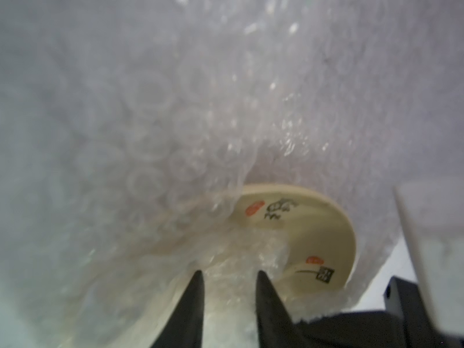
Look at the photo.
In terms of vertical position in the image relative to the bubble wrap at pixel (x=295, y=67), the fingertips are further down.
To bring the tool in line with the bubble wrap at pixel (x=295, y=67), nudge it right.
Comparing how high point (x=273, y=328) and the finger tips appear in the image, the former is lower.
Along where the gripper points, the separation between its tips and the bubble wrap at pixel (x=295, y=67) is 20 millimetres.
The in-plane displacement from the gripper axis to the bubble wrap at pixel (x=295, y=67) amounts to 23 millimetres right and 88 millimetres up.
